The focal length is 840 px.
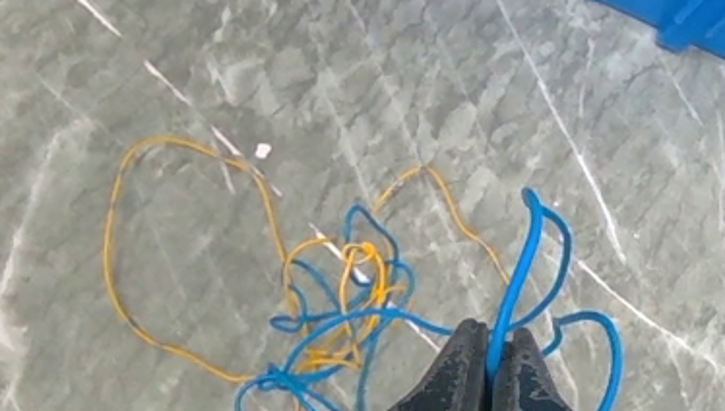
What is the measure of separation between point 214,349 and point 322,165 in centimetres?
9.2

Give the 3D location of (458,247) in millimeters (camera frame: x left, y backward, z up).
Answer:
(-44, -379, -19)

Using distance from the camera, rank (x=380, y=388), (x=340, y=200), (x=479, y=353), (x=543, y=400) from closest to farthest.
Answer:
(x=543, y=400), (x=479, y=353), (x=380, y=388), (x=340, y=200)

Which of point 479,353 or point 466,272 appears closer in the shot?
point 479,353

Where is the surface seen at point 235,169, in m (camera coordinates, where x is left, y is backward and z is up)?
(0.052, -0.374, 0.015)

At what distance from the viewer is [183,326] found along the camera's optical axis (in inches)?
13.79

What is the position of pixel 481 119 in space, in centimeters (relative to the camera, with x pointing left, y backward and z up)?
(-5.8, -40.2, 4.1)

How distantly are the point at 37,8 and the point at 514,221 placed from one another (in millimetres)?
221

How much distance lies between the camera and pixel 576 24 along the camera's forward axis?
0.430 meters

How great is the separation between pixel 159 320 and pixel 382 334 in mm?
88

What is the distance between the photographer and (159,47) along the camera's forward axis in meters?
0.386

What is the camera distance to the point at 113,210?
1.183 feet

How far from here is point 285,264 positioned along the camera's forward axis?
0.364 metres

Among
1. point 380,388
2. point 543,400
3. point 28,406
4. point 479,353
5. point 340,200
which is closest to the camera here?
point 543,400

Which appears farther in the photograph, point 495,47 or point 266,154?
point 495,47

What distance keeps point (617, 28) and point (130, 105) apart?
242 millimetres

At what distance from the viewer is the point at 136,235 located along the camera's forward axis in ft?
1.177

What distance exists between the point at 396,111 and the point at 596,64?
0.112m

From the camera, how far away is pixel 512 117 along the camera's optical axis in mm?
405

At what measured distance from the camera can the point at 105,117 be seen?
37.2 centimetres

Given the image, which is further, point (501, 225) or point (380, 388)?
point (501, 225)

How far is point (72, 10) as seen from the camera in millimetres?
385

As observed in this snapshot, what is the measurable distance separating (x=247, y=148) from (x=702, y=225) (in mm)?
225
